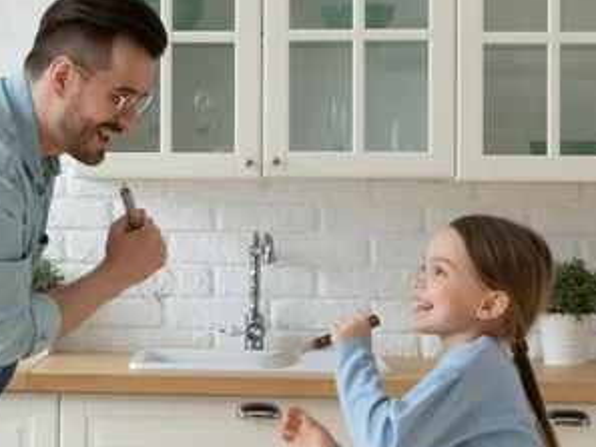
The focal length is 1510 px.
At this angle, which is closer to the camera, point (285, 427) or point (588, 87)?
point (285, 427)

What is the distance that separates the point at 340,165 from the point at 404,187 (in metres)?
0.36

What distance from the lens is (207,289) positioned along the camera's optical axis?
3.61 m

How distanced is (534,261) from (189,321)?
1.54m

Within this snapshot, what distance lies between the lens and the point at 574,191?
360 centimetres

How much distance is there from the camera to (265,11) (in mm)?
3297

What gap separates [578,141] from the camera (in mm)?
3300

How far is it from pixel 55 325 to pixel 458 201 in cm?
163

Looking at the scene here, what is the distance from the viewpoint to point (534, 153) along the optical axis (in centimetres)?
330

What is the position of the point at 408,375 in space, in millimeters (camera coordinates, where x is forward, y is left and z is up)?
(3063, -223, -308)

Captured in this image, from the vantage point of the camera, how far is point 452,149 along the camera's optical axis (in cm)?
328

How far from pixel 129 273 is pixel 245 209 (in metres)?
1.33

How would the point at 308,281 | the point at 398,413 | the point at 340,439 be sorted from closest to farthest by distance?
the point at 398,413
the point at 340,439
the point at 308,281

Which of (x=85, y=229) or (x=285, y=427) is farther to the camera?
(x=85, y=229)

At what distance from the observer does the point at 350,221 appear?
3.61m

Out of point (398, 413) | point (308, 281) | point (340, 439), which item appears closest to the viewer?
point (398, 413)

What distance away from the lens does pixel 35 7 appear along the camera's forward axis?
362 cm

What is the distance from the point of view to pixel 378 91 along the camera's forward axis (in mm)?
3317

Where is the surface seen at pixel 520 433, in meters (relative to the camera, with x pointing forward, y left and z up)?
(2.11, -0.31, -0.29)

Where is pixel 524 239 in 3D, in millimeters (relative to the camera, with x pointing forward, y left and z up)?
(2195, -325, -24)

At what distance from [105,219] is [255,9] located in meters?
0.67

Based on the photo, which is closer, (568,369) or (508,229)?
(508,229)

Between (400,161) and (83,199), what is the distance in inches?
32.0
